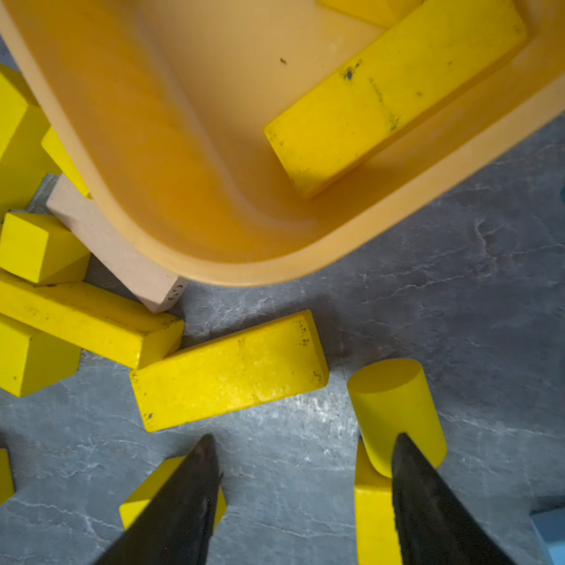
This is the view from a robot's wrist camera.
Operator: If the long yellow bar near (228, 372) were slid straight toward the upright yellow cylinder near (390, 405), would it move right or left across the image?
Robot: Right
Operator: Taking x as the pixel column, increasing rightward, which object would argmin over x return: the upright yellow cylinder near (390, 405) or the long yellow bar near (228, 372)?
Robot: The long yellow bar
